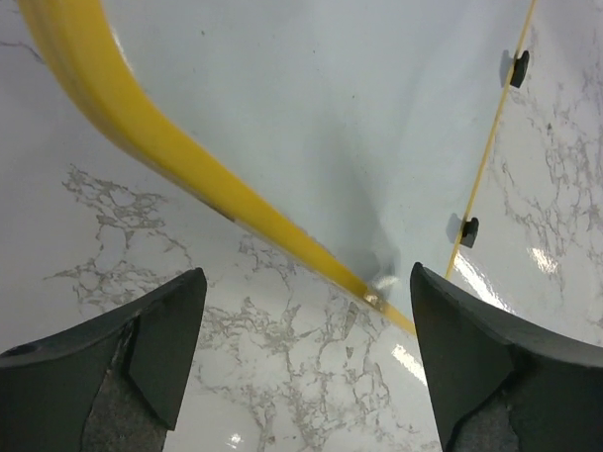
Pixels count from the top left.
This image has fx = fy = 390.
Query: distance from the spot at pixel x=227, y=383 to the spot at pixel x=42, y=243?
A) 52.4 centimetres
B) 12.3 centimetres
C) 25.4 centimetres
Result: B
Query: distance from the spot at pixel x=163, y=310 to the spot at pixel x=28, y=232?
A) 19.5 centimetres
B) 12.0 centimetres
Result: B
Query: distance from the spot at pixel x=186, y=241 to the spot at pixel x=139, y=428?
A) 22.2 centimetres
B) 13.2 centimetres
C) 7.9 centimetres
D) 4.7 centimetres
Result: B
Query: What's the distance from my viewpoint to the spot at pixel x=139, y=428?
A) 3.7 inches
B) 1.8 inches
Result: A
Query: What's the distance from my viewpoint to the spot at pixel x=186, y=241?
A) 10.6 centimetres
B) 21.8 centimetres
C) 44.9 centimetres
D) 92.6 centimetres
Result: B
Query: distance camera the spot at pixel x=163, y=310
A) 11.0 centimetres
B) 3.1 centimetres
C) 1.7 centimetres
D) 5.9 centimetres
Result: A
